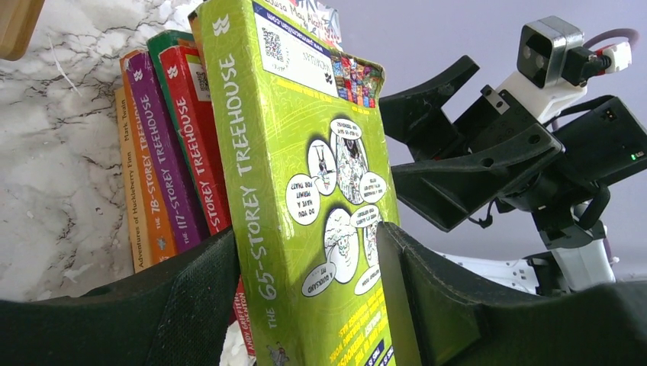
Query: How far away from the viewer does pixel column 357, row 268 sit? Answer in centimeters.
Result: 17.4 centimeters
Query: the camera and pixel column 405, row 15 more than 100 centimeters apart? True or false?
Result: false
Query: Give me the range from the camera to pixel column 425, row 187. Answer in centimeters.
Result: 24.9 centimeters
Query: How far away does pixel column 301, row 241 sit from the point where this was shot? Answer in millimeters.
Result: 135 millimeters
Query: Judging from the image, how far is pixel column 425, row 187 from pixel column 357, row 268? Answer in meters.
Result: 0.104 meters
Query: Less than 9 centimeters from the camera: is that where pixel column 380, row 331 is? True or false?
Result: false
